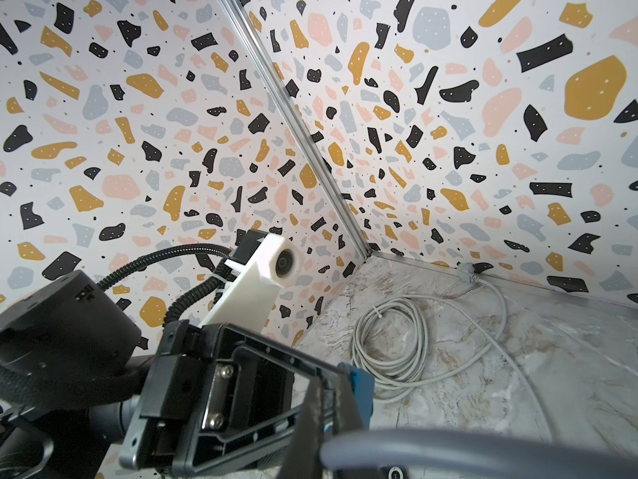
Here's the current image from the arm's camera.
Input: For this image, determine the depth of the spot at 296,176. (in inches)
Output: 30.2 inches
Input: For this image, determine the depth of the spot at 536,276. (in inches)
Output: 20.2 inches
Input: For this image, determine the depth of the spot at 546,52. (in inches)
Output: 12.3 inches
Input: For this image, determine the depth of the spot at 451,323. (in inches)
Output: 21.4 inches
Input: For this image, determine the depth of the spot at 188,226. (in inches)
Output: 25.5 inches
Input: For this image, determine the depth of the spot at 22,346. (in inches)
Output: 5.7 inches
